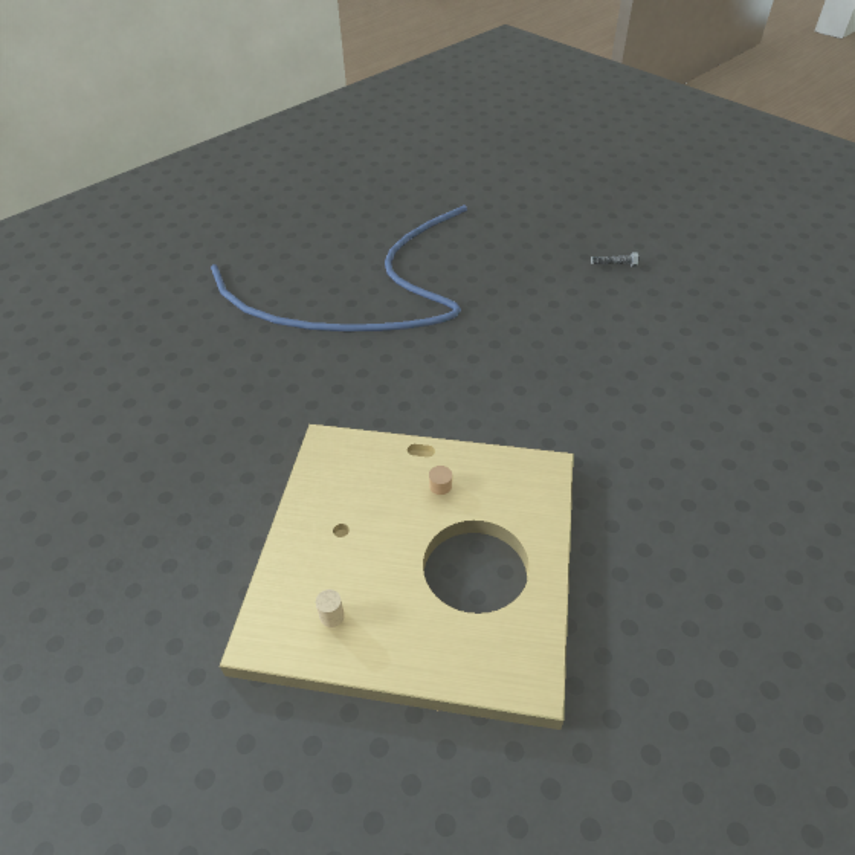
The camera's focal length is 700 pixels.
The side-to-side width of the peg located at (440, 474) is 1.0 cm.
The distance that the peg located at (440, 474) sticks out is 0.8 cm.
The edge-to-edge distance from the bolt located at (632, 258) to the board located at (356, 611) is 16.0 cm.
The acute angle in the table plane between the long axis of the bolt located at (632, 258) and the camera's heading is 88°.
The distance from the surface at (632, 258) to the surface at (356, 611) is 28.2 cm.
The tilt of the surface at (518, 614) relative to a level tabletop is 0°.
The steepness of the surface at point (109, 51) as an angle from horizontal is 90°.
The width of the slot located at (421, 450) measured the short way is 0.7 cm.
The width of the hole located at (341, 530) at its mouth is 0.7 cm.
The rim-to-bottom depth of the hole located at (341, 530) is 0.4 cm.
